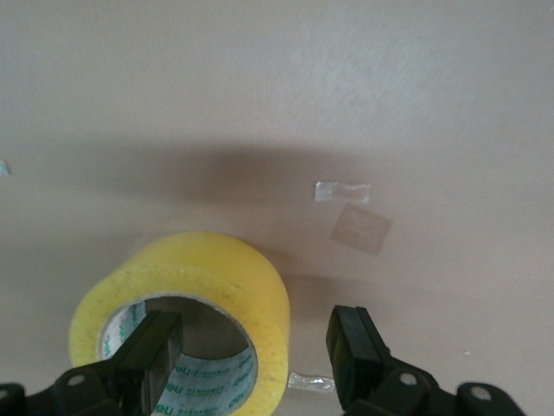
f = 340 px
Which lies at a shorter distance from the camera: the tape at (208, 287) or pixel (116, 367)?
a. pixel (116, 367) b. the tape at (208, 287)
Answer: a. pixel (116, 367)
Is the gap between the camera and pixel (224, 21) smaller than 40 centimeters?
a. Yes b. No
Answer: a. Yes
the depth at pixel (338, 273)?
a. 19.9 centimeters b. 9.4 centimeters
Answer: a. 19.9 centimeters
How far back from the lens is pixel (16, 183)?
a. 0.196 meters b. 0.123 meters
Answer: a. 0.196 meters
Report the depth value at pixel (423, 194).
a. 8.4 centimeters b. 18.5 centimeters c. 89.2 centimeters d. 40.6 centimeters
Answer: b. 18.5 centimeters
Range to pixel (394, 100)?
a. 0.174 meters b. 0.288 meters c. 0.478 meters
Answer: a. 0.174 meters
